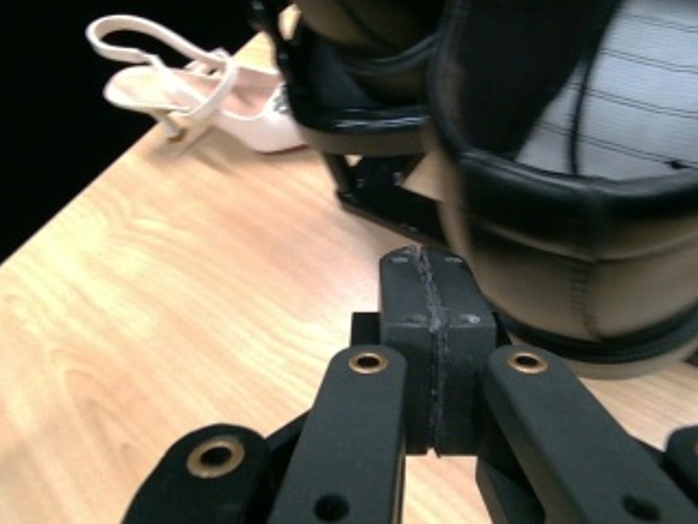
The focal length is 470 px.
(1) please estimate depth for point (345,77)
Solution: About 24.5 cm from the camera.
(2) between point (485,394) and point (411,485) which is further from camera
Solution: Point (411,485) is the more distant one.
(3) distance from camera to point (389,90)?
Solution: Roughly 21.6 cm.
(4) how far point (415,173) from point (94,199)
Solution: Around 31.8 cm, point to point.
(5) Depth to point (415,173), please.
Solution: The depth is 34.7 cm.
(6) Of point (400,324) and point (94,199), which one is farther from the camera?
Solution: Point (94,199), I'd say.
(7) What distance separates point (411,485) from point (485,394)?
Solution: About 18.2 cm.
